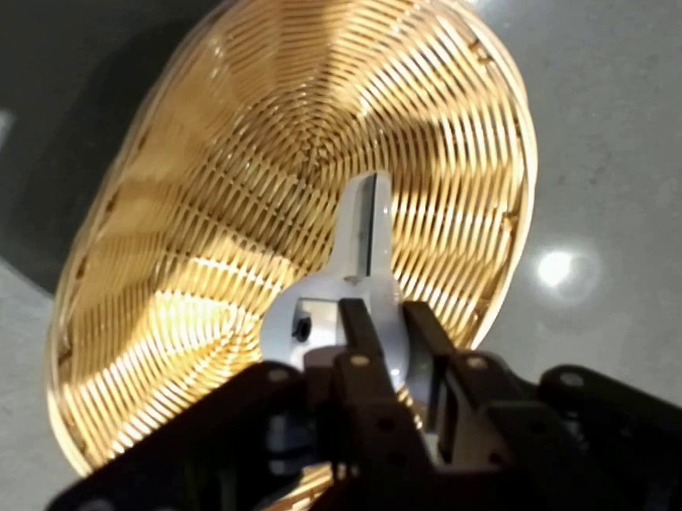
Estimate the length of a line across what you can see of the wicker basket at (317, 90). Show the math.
Physical size ≈ 17.6 cm
Edge pixels: (66, 267), (529, 115)
Size in pixels = √((529 − 66)² + (267 − 115)²) = 487 px
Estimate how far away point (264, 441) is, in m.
0.109
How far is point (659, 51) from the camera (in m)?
0.284
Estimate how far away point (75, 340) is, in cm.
20.4
